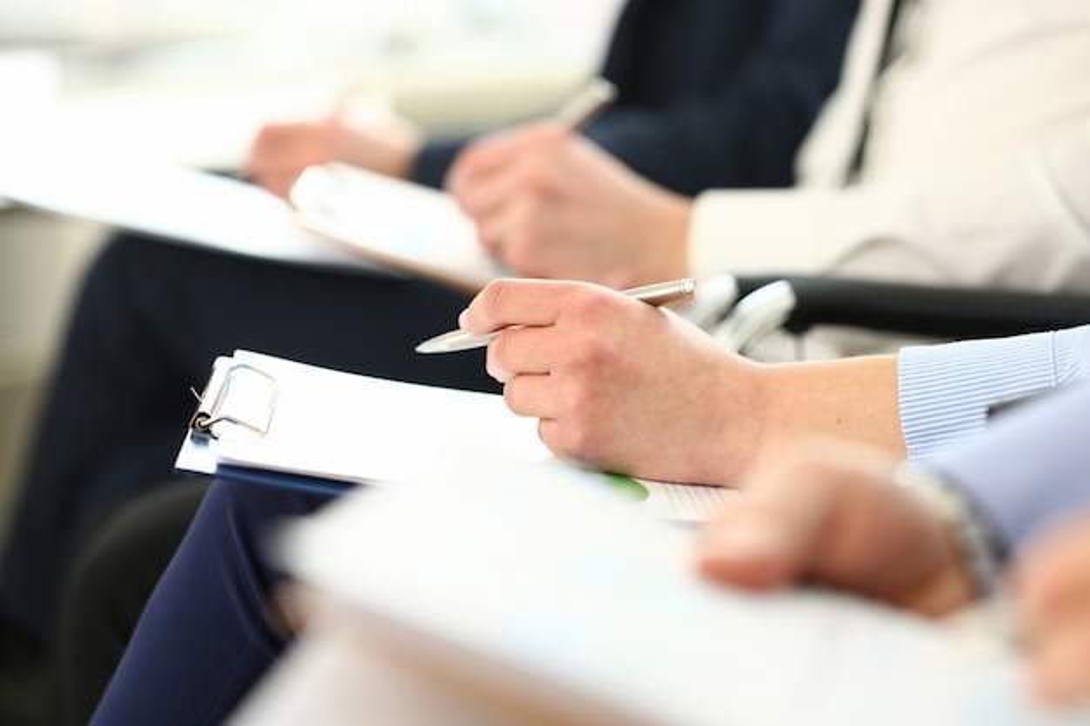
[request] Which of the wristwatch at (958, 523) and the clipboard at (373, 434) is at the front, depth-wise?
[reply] It's the wristwatch.
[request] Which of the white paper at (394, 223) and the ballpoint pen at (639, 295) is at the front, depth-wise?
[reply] It's the ballpoint pen.
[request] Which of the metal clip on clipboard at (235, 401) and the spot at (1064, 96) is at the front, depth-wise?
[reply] It's the metal clip on clipboard at (235, 401).
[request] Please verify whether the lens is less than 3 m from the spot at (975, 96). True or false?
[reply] true
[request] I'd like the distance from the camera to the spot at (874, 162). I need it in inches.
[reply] Close to 57.6 in.
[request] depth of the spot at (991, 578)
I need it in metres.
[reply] It's roughly 0.814 m from the lens.
